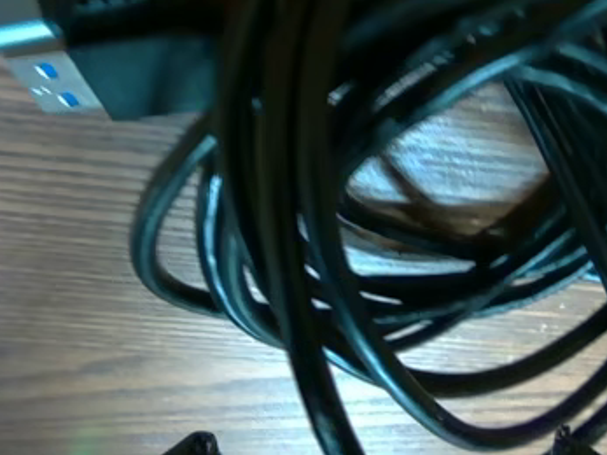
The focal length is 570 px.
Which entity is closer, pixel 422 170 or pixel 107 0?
pixel 107 0

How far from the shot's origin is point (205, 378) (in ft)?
0.651

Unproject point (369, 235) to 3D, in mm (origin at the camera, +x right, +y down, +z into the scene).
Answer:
(17, 2, 141)

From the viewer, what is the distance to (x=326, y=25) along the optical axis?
7.3 centimetres

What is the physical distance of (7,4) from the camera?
0.307ft

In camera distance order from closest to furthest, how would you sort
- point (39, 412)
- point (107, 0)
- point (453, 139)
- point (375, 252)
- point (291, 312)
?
point (291, 312) → point (107, 0) → point (453, 139) → point (375, 252) → point (39, 412)

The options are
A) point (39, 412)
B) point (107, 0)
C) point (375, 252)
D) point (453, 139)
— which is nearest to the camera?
point (107, 0)

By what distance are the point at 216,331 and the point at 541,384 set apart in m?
0.112

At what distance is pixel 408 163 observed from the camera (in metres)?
0.127

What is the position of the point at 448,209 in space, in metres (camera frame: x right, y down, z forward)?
(0.035, -0.004, 0.135)

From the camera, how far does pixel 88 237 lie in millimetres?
154

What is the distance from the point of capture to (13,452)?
25.0 cm

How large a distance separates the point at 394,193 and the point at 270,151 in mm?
66

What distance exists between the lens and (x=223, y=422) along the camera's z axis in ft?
0.723

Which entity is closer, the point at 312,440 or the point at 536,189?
the point at 536,189

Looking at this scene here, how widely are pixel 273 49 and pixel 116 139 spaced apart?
67mm

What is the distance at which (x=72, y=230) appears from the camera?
6.01 inches

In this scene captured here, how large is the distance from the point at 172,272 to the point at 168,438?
0.104 meters

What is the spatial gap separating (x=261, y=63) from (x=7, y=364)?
166 mm

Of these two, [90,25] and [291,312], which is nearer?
[291,312]

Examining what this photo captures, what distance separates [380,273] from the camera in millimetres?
150

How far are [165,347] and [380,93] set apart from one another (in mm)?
130

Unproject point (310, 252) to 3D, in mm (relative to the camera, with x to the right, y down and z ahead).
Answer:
(1, 3, 73)
